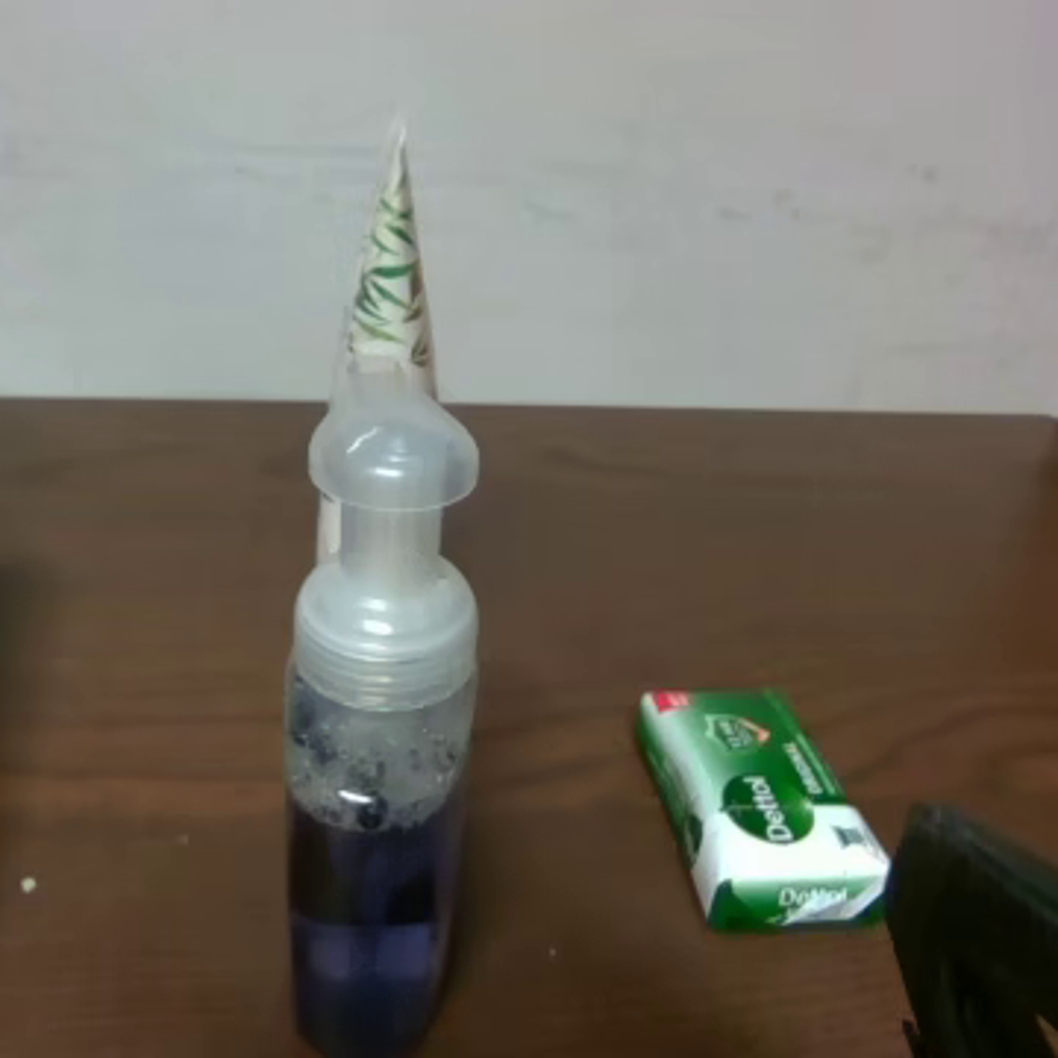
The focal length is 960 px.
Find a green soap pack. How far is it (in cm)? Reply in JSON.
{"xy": [786, 856], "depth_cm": 28.1}
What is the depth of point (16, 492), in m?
0.493
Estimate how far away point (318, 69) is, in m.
0.512
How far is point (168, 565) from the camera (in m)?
0.445
